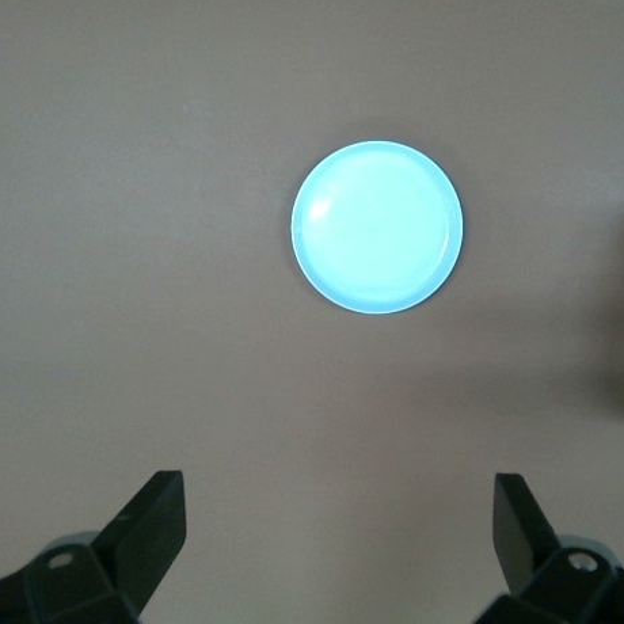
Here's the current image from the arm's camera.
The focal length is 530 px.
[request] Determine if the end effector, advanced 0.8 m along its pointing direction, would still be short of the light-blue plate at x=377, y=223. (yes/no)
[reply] no
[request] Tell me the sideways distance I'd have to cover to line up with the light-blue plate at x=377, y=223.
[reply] right: 0.6 in
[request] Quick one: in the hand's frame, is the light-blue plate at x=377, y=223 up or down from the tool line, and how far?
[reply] up: 4.5 in
